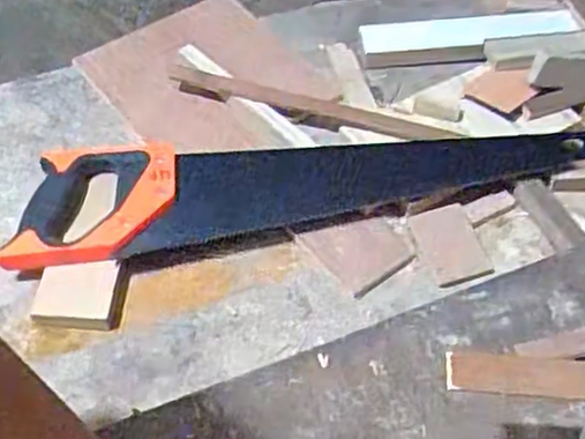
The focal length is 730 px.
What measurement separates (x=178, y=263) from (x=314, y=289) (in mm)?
122

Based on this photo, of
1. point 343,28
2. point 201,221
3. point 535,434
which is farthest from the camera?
point 343,28

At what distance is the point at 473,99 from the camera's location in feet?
2.357

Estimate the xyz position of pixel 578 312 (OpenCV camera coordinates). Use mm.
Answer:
(213, 69, 551)

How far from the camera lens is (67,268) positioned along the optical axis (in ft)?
2.018

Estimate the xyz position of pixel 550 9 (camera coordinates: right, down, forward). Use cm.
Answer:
(27.7, -22.4, 77.7)

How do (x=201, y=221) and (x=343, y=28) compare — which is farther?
(x=343, y=28)

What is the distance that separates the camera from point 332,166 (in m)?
0.670

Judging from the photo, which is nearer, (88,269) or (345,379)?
(345,379)

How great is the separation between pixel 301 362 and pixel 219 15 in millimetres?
467

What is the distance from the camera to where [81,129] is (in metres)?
0.754

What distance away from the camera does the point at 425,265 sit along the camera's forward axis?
2.072 ft

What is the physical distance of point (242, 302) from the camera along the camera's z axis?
619mm

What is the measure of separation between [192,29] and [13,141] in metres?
0.236

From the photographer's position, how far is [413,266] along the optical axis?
63.3cm

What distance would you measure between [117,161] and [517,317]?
1.210 feet

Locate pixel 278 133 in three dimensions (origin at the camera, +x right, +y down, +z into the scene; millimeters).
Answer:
(-14, -85, 716)

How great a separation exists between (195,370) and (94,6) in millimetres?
2033

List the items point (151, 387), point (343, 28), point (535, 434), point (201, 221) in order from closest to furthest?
point (535, 434) → point (151, 387) → point (201, 221) → point (343, 28)

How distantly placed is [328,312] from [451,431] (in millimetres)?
148

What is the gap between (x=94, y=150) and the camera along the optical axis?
0.680m

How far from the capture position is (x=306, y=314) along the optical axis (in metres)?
0.607

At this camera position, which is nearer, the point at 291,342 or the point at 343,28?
the point at 291,342
